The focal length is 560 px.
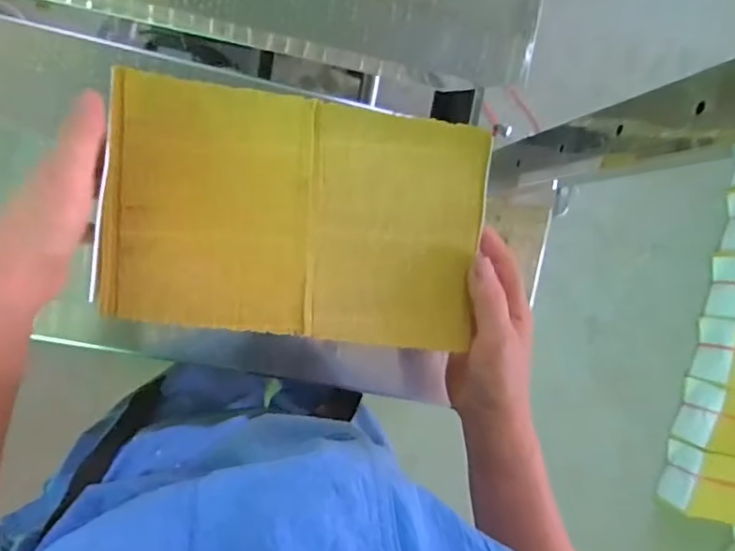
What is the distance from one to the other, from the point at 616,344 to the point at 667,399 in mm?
182

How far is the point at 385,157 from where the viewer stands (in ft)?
1.295

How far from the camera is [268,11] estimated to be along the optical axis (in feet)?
3.676

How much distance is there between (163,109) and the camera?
36.4 cm

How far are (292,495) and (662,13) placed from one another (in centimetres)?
145.5

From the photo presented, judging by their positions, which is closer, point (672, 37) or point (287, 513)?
point (287, 513)

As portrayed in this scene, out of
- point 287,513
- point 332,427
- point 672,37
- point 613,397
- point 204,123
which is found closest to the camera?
point 287,513

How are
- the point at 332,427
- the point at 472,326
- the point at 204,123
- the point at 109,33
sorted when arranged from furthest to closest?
the point at 109,33, the point at 472,326, the point at 204,123, the point at 332,427

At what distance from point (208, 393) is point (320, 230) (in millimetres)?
291

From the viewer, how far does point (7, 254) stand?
285 mm

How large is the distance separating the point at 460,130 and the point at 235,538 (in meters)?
0.303

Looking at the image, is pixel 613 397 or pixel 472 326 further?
pixel 613 397

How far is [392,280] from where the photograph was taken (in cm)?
40.1

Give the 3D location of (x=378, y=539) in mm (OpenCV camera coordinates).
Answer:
(4, 116, 240)

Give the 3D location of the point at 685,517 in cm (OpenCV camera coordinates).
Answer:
(79.9, 61.3, 142.8)

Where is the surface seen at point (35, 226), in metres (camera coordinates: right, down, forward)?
(-0.178, -0.026, 0.293)

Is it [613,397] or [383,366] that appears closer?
[383,366]

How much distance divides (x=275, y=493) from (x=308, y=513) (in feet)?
0.055

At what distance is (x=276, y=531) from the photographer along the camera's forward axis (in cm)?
21.9

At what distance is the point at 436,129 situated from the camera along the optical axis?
1.311ft

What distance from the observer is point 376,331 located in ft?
1.302

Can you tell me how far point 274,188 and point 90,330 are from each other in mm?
309

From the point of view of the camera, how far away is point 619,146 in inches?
13.37
